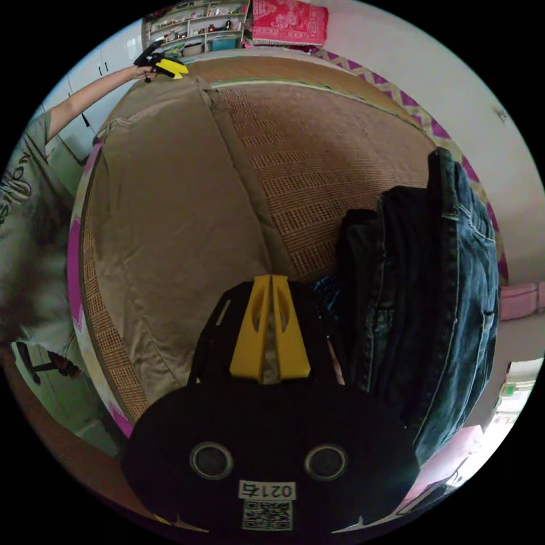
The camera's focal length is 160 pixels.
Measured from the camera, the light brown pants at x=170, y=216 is 0.199 m away.
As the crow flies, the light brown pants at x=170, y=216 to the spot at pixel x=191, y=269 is 0.093 m.
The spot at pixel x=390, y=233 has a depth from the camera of 0.131 m.
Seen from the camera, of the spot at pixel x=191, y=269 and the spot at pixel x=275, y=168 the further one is the spot at pixel x=275, y=168.
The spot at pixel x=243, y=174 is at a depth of 0.236 m.
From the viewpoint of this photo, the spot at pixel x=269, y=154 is 0.263 m away.
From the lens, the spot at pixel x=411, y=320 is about 0.110 m away.
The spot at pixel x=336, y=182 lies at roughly 0.283 m from the camera.
